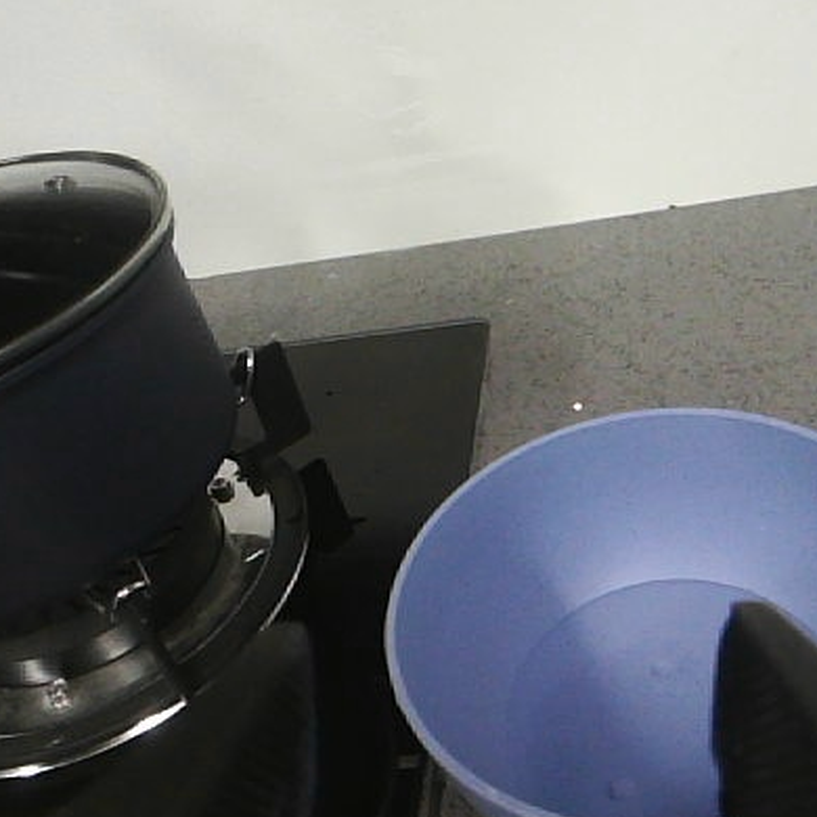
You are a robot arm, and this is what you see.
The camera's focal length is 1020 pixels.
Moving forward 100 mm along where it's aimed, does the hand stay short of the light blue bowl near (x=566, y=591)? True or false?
True
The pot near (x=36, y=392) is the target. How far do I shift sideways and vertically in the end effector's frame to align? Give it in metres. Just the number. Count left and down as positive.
0.131, 0.026
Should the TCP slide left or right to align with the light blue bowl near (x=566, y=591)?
right
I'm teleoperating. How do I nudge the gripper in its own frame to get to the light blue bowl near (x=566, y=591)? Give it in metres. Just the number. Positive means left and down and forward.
-0.019, 0.112, 0.209
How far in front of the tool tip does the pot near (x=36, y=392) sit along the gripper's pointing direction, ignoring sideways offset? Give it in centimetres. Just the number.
17.3
